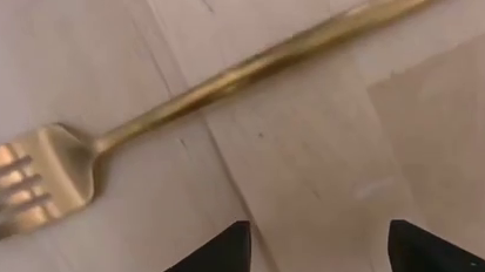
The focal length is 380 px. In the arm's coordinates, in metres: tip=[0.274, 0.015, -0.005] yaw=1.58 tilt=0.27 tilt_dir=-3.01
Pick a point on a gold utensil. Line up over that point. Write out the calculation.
Gold utensil: at (29, 182)
Where the gripper would land: (324, 228)
Error right in the image ≈ -0.088 m
Error up in the image ≈ 0.014 m
Image right, in the arm's axes = (cos(yaw), sin(yaw)) = (cos(1.58), sin(1.58)) = (-0.009, 1.000)
Image up, in the arm's axes = (-sin(yaw), cos(yaw)) = (-1.000, -0.009)
Move = error right × image right + error up × image up = -0.088 × (-0.009, 1.000) + 0.014 × (-1.000, -0.009) = (-0.013, -0.088) m
Target = tip + move = (0.274, 0.015) + (-0.013, -0.088) = (0.261, -0.073) m
Length of the move = √((-0.013)² + (-0.088)²) = 0.089 m
Lined up before the move (within 0.02 m)? 0.089 ≥ 0.02, so no
